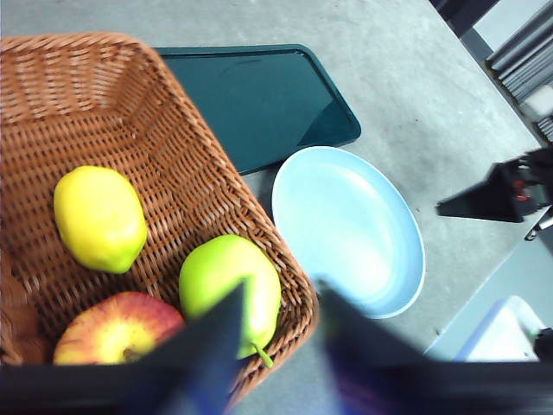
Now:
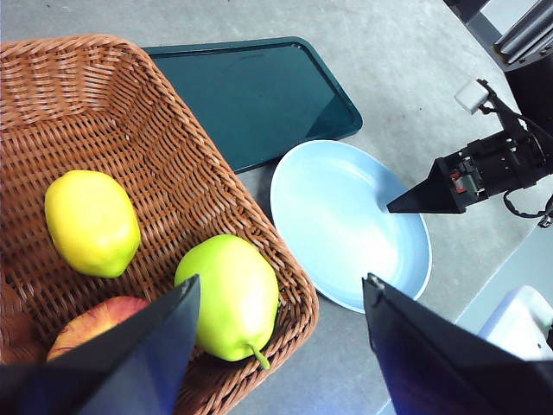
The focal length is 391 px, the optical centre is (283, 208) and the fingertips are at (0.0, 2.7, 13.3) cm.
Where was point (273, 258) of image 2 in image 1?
[275, 260]
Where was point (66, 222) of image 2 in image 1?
[75, 217]
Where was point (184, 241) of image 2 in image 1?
[187, 240]
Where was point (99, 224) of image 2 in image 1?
[109, 221]
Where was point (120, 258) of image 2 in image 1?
[127, 255]
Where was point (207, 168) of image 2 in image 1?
[213, 169]
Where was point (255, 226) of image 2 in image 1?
[258, 228]
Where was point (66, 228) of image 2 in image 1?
[76, 223]
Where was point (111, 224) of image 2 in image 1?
[121, 221]
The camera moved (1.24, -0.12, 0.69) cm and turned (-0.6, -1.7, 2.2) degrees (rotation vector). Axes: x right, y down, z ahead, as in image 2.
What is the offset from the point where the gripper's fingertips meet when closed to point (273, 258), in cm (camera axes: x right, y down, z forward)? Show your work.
In image 1: (275, 260)
Lens distortion: small
Without the rotation = (275, 260) rotated by (0.6, 1.7, -2.2) degrees = (289, 256)
Disparity in x = 289 − 273 = 16 px
Pixels from centre = 289 − 283 = 6 px
Depth = (focal length × move right − pixels from centre × move ahead) ÷ disparity = (391 × 1.24 − 6 × 0.69) ÷ 16 = (484.84 − 4.14) ÷ 16 = 480.7 ÷ 16 = 30.0 cm
Right of the camera = (x − centre x) × depth ÷ focal length = (273 − 283) × 30.0 ÷ 391 = -0.8 cm
Down from the camera = (y − centre y) × depth ÷ focal length = (258 − 208) × 30.0 ÷ 391 = 3.8 cm
From the fingertips = (right, down, depth) − fingertips = (-0.8, 3.8, 30.0) − (0.0, 2.7, 13.3) = (-0.8, 1.1, 16.7) cm
Between the fingers? no
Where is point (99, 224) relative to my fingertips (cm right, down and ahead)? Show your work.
In image 1: (109, 221)
Lens distortion: small
Without the rotation = (109, 221) rotated by (0.6, 1.7, -2.2) degrees = (123, 223)
Disparity in x = 123 − 99 = 24 px
Pixels from centre = 123 − 283 = -160 px
Depth = (focal length × move right − pixels from centre × move ahead) ÷ disparity = (391 × 1.24 − (-160) × 0.69) ÷ 24 = (484.84 − (-110.4)) ÷ 24 = 595.24 ÷ 24 = 24.8 cm
Right of the camera ≈ -11.5 cm
Down from the camera ≈ 1.1 cm
From the fingertips = (right, down, depth) − fingertips = (-11.5, 1.1, 24.8) − (0.0, 2.7, 13.3) = (-11.5, -1.6, 11.5) cm
Between the fingers? no
